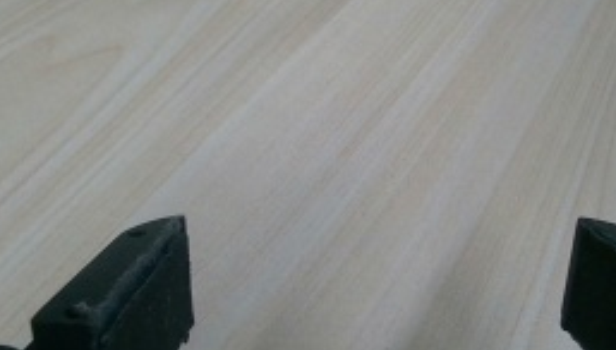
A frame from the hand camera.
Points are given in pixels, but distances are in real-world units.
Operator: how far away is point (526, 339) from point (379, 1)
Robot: ~13.2 cm
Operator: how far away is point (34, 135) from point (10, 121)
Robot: ~1.0 cm
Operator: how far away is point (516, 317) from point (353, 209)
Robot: ~5.3 cm
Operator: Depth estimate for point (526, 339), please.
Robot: Around 12.9 cm.
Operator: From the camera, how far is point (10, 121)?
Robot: Around 16.2 cm.
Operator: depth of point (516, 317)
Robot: It's 13.3 cm away.
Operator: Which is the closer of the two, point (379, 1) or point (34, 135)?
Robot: Closer: point (34, 135)
